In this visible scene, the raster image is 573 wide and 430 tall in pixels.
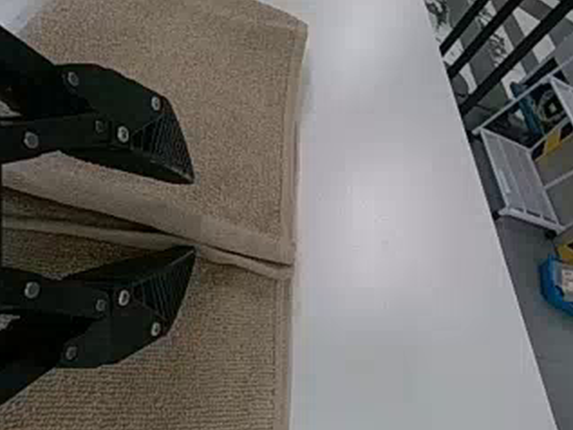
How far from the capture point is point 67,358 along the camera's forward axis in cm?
12.8

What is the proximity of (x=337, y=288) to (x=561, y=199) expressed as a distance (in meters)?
2.120

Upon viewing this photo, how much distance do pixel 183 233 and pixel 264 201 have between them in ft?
0.174

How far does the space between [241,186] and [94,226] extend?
0.079m

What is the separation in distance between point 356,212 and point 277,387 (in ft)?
0.470

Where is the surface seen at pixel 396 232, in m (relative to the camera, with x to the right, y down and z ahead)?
(0.086, 0.013, 0.297)

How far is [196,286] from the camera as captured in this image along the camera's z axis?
0.665ft

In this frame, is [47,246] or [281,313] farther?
[281,313]

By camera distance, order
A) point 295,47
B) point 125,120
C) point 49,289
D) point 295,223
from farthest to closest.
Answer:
1. point 295,47
2. point 295,223
3. point 125,120
4. point 49,289

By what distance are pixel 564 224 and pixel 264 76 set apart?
207.5 centimetres

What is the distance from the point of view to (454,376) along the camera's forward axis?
24.8cm

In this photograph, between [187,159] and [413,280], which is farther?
[413,280]

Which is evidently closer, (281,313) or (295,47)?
(281,313)

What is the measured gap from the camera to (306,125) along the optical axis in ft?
1.048

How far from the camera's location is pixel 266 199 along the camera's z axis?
239 millimetres

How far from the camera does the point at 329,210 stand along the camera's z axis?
0.282 m

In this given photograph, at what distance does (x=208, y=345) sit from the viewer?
0.189 meters

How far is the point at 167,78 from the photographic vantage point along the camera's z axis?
0.261 metres

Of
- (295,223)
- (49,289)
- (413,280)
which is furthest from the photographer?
(413,280)

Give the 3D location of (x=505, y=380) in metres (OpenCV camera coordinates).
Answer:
(0.154, 0.117, 0.261)

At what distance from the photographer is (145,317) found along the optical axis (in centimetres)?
15.7

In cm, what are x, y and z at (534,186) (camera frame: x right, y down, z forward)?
(129.1, -14.7, 191.1)

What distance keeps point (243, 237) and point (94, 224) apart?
0.071 m
